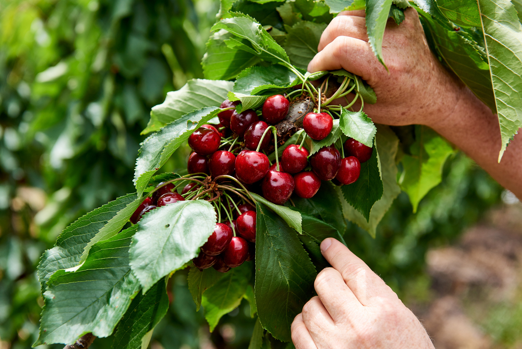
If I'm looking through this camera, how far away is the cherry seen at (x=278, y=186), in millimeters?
Approximately 332 mm.
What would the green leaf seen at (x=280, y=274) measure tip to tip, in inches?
4.5 in, roughly.
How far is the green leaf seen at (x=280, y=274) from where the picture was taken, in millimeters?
Close to 344 mm.
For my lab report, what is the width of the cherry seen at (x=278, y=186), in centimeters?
I'd estimate 2.6 cm.
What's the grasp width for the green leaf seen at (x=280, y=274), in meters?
Best guess: 0.048 m.
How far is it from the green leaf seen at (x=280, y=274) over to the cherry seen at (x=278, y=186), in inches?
That's roughly 2.9 in.
